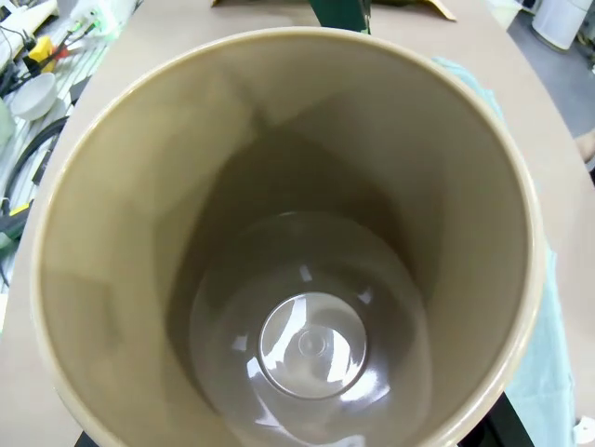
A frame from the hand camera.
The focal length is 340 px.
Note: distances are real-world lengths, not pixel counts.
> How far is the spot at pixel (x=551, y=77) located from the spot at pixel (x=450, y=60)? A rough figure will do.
91 inches.
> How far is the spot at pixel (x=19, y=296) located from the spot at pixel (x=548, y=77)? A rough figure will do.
109 inches.
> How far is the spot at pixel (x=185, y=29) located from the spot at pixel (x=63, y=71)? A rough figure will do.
18 inches.
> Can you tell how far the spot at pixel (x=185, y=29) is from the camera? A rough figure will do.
14 inches.
